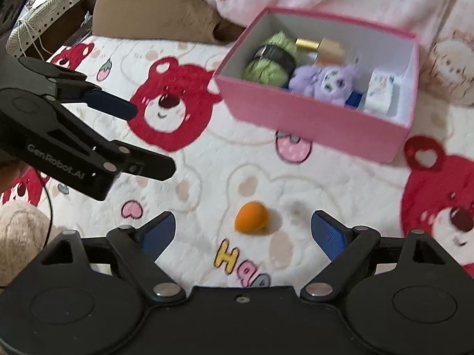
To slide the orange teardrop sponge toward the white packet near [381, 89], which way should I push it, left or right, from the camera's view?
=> right
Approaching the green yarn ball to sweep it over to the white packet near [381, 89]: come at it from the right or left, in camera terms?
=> left
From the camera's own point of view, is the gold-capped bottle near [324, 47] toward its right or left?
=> right
